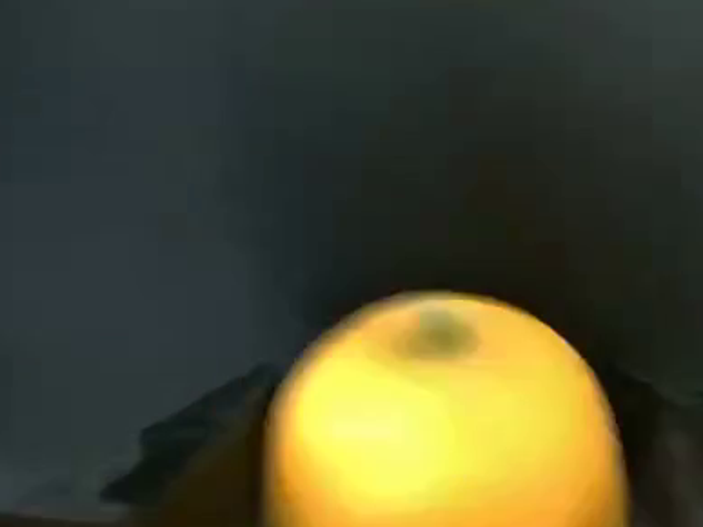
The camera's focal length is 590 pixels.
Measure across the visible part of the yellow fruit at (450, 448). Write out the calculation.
True size ≈ 5.2 cm
Edges: (267, 448), (618, 448)
Size in the image = 618 - 267 = 351 px
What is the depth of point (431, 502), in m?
0.074
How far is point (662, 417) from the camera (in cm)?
8.6
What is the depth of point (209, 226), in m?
0.117
